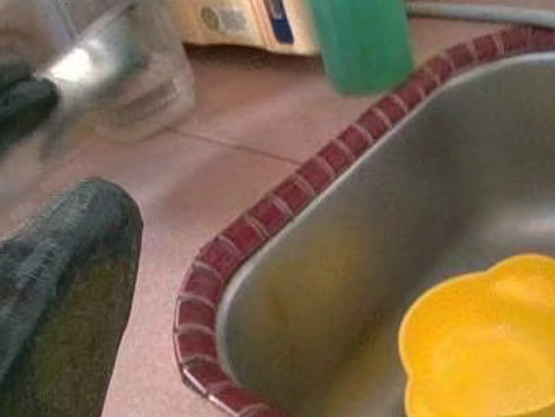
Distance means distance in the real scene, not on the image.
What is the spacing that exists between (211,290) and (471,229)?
0.236 metres

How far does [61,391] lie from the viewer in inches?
2.92

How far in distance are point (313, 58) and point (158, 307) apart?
0.253 m

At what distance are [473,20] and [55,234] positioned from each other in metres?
0.448

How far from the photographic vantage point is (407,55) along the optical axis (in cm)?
42.0

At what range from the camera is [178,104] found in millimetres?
469

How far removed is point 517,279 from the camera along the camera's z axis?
1.353 ft

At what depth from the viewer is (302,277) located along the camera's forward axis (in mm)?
372

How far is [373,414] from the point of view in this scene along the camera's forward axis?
0.403m

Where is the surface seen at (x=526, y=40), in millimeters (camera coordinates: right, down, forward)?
(168, -114, 435)

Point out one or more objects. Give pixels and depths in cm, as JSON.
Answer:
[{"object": "yellow bowl", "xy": [496, 353], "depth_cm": 40.2}]

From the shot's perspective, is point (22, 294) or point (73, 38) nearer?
point (22, 294)

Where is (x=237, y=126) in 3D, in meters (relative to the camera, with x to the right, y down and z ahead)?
(-0.026, -0.055, 0.441)

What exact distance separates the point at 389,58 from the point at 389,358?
0.190m

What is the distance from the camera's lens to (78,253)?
79mm

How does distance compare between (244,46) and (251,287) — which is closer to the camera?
(251,287)

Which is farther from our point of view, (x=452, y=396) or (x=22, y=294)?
(x=452, y=396)

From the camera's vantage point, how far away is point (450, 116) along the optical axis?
441 millimetres
